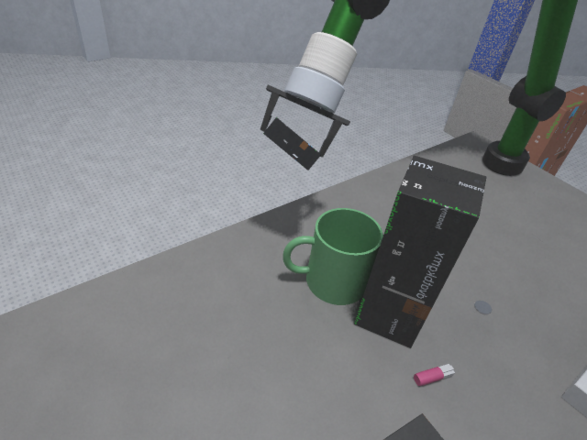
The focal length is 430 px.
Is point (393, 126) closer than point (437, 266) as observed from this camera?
No

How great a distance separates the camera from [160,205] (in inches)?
77.75

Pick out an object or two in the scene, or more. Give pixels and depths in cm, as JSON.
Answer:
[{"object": "box", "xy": [419, 247], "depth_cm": 43.2}, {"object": "plug", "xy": [433, 375], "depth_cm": 49.3}, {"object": "mug", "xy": [334, 266], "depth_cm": 52.1}]

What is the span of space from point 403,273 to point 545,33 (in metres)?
0.457

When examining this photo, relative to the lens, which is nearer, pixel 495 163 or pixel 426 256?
pixel 426 256

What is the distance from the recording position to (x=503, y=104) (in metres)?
2.364

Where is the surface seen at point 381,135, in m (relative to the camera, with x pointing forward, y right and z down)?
(2.627, 0.523, -0.509)

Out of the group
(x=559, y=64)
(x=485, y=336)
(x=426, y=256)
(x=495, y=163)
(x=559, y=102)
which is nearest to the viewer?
(x=426, y=256)

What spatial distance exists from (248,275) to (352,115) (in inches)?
92.89

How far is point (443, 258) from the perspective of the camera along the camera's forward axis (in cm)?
42.8

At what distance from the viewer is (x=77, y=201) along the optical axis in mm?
1944

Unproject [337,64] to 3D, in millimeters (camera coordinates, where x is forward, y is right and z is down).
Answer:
(528, 53, -189)

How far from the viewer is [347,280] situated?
1.748 ft

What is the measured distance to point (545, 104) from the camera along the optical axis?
730mm

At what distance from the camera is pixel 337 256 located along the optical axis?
50.9 cm

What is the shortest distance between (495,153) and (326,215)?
0.438 meters

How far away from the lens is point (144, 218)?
6.239 ft

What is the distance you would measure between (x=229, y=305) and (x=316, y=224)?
0.502 ft
